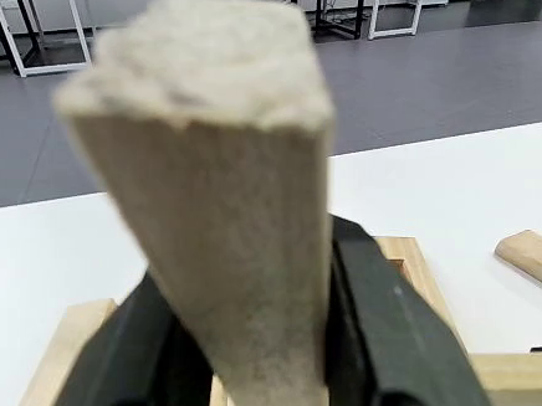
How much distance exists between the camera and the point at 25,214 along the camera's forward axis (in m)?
0.402

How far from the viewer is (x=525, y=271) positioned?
0.340 metres

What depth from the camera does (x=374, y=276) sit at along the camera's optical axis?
2.50 inches

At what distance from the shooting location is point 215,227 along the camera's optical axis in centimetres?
4.8

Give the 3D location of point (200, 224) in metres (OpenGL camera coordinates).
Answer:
(-0.009, -0.003, -0.048)

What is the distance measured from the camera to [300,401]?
3.05 inches

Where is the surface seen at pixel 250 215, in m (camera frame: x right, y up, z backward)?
(-0.003, -0.002, -0.048)

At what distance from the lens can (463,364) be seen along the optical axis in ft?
0.182

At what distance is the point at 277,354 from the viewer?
64 mm

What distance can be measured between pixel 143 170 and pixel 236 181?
11mm

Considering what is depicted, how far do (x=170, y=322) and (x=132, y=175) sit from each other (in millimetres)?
26

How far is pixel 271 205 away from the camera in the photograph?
47 millimetres

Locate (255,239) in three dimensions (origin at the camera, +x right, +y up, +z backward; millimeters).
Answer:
(-2, -5, -50)

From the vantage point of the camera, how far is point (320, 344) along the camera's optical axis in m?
0.065
